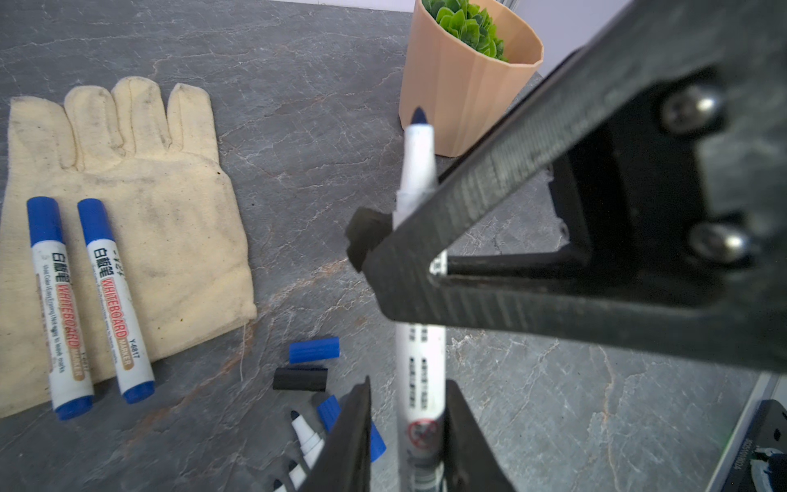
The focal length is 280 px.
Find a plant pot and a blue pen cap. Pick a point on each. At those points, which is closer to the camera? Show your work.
Plant pot: pixel (463, 86), depth ≈ 25.7 cm
Blue pen cap: pixel (310, 351), depth ≈ 19.2 cm
Comparison: 19.2 < 25.7
Answer: blue pen cap
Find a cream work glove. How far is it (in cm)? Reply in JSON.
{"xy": [121, 154], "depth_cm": 22.2}
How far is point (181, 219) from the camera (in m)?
0.212
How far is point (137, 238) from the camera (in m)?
0.201
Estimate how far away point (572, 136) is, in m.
0.046
